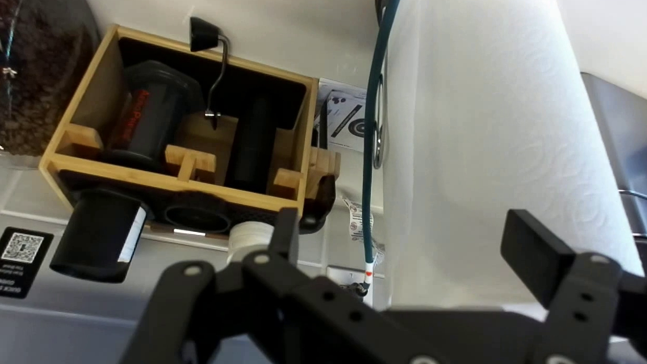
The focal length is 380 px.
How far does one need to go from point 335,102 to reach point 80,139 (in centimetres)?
30.0

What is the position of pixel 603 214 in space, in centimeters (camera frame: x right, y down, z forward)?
(13.5, 1.6, 18.4)

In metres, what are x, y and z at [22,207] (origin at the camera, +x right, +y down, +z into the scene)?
(-0.355, 0.030, 0.456)

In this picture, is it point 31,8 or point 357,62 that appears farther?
point 357,62

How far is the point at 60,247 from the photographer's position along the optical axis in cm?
36.7

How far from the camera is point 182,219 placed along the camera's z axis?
1.396ft

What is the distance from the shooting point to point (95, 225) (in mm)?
379

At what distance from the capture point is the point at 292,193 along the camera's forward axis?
0.442 m

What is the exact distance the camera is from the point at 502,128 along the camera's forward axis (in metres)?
0.220

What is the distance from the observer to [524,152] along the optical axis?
0.209 meters

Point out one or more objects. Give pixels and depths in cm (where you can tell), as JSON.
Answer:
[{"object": "roll", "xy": [501, 127], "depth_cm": 22.1}, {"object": "teal cable", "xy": [370, 123]}, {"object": "paper towel", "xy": [405, 117], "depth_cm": 27.7}]

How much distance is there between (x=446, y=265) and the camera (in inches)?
7.97

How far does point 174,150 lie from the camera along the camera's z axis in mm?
403

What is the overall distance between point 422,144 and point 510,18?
0.109 m

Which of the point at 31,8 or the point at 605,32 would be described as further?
the point at 605,32

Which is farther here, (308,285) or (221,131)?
(221,131)

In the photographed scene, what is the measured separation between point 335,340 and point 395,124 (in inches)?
8.83

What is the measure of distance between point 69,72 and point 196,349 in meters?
0.425
